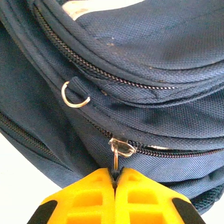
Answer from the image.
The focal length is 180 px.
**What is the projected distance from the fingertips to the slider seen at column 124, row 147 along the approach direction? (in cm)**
I'd say 0.5 centimetres.

